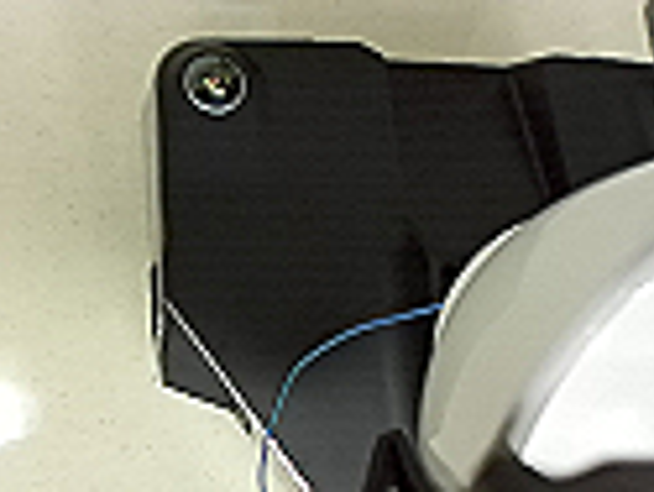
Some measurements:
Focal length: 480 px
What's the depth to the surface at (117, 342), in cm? Roughly 68cm from the viewpoint.
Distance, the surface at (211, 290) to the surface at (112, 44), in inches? Straight line: 20in.
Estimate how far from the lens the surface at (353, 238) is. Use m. Somewhere near 0.43m.
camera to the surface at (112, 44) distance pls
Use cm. The surface at (112, 44) sits about 71cm away.
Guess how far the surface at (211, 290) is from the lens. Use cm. Somewhere near 40cm.
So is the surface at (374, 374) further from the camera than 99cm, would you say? No.
